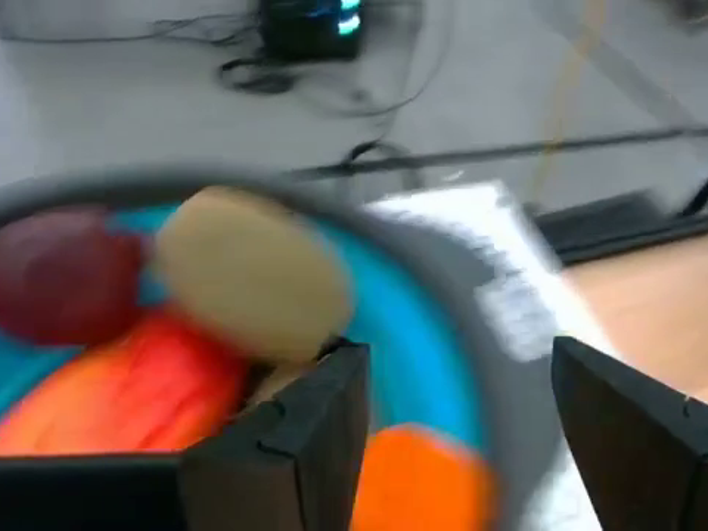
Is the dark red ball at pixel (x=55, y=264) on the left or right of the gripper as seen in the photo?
left
